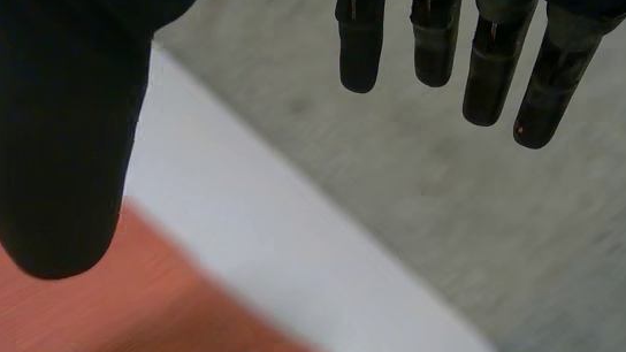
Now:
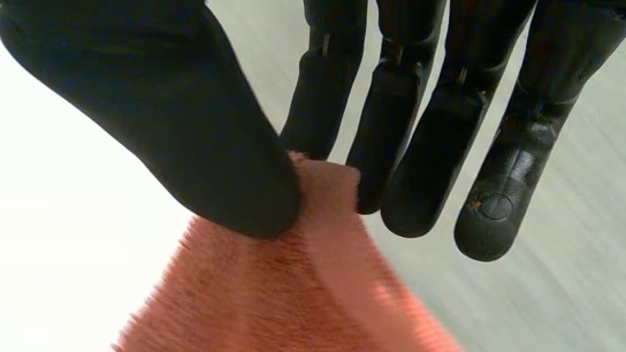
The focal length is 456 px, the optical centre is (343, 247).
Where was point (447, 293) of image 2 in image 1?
[465, 132]
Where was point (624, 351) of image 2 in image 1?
out of view
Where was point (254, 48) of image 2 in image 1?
out of view
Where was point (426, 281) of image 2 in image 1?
[443, 124]
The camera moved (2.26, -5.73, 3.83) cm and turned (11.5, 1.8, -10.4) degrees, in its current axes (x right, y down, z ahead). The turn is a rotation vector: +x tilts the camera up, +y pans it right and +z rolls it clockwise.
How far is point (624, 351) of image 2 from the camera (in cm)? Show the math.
Match in image 1: out of view, so can't triangulate
Depth by eye ≈ 52.3 cm
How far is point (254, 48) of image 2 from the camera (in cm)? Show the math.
Match in image 1: out of view, so can't triangulate
Depth by eye ≈ 59.6 cm
